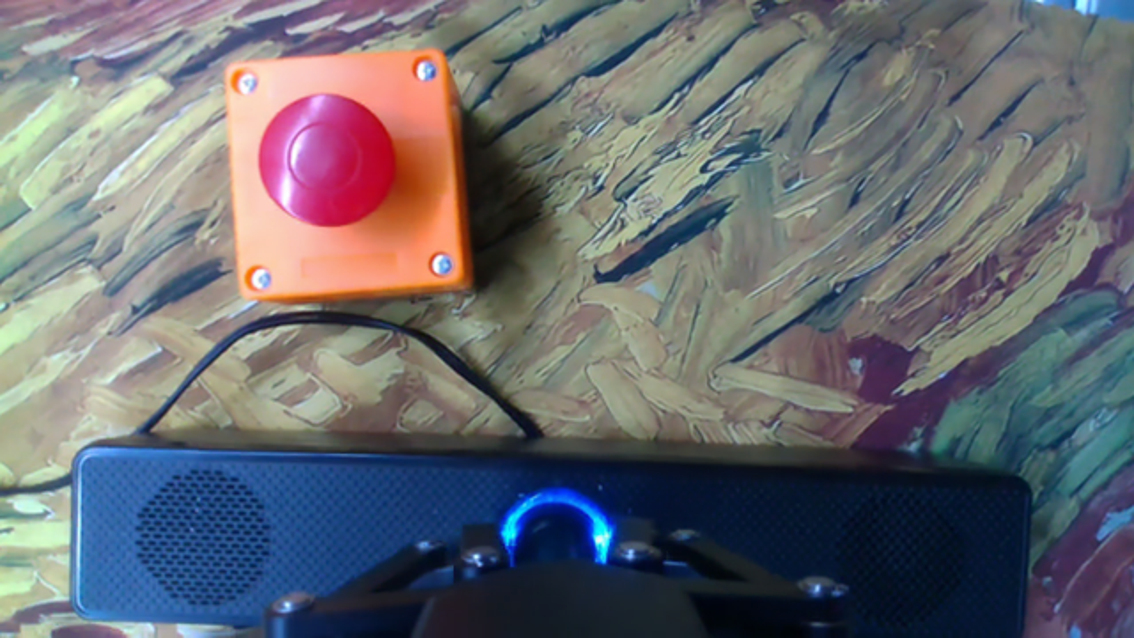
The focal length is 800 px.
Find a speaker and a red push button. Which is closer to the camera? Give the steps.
Speaker: pixel (215, 521), depth ≈ 26.5 cm
Red push button: pixel (346, 169), depth ≈ 23.8 cm
Depths: 23.8 < 26.5
Closer: red push button
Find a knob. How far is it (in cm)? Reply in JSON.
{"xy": [559, 529], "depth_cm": 26.2}
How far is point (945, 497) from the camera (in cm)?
26.8
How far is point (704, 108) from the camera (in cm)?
32.8
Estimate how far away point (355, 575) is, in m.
0.267
